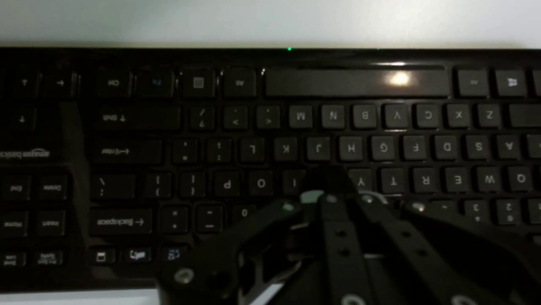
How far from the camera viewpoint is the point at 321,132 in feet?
0.590

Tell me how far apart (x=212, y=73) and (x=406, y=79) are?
11.5 centimetres

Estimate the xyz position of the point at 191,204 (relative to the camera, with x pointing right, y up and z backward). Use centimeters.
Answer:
(-4.5, -2.8, -17.2)

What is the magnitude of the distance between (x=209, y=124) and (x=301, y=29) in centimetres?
8.8

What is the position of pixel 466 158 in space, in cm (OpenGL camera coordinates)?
(11.3, -0.3, -18.0)

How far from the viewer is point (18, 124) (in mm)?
170

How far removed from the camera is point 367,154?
18.0 centimetres

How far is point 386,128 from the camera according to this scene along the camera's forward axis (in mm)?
181

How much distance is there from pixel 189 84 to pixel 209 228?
8.2cm

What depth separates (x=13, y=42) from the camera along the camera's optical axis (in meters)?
0.191

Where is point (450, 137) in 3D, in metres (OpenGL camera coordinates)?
(0.104, 0.009, -0.181)

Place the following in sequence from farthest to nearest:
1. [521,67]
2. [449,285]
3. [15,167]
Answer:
[521,67]
[15,167]
[449,285]

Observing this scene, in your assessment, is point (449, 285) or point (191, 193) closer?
point (449, 285)

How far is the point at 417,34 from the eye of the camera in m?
0.204

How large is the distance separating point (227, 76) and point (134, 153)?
0.068 meters

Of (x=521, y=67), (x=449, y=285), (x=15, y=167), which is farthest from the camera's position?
(x=521, y=67)

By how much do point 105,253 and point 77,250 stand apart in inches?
0.60

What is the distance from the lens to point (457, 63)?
191mm

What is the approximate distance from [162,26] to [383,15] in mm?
143

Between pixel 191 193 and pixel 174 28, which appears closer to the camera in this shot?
pixel 191 193

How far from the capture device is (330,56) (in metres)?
0.187

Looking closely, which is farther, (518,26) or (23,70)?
(518,26)

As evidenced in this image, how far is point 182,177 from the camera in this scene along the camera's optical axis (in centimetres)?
17.1
